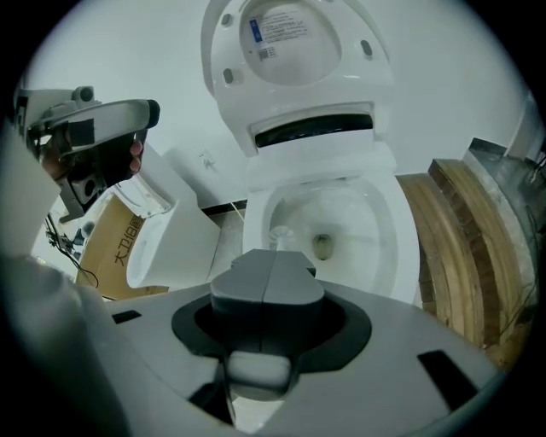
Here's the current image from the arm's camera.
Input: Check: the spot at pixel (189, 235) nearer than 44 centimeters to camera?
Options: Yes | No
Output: No
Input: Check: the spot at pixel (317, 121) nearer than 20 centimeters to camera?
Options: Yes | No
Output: No
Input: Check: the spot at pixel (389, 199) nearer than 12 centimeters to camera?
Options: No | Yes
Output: No
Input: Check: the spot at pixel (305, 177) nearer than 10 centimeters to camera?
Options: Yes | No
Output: No
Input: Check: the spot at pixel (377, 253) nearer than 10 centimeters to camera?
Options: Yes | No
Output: No
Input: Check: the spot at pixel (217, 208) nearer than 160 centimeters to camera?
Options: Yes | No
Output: Yes
